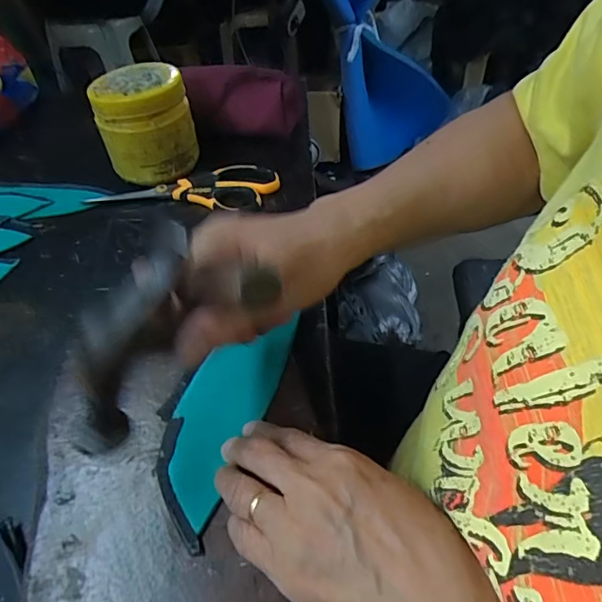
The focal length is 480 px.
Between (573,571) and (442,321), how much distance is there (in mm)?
1192

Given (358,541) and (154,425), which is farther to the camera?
(154,425)

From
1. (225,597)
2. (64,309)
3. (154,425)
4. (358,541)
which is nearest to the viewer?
(358,541)

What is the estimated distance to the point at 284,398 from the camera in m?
0.324

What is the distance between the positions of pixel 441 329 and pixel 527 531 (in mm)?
1182

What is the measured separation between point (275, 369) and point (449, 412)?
12.1 centimetres

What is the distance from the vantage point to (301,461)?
0.239 meters

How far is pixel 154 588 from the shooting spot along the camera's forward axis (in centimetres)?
25.2

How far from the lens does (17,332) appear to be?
41.0 cm

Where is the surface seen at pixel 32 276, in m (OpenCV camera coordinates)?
(-0.253, -0.023, 0.457)

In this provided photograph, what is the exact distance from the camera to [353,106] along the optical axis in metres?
1.635

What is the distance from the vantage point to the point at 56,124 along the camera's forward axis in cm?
65.4

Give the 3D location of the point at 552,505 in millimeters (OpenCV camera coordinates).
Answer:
(88, 71, 166)

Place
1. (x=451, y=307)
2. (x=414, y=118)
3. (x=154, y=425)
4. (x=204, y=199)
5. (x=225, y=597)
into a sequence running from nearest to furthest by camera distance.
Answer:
(x=225, y=597), (x=154, y=425), (x=204, y=199), (x=451, y=307), (x=414, y=118)

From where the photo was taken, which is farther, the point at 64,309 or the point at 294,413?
the point at 64,309

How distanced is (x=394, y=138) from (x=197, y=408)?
1633mm

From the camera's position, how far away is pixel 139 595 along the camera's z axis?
9.84 inches

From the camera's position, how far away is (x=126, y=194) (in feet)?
1.709

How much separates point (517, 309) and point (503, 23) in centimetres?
152.9

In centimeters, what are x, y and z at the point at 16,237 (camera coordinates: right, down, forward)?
(-28.4, -6.4, 48.7)

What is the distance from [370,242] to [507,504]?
156mm

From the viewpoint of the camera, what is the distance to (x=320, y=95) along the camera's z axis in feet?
5.228

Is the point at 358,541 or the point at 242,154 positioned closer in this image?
the point at 358,541
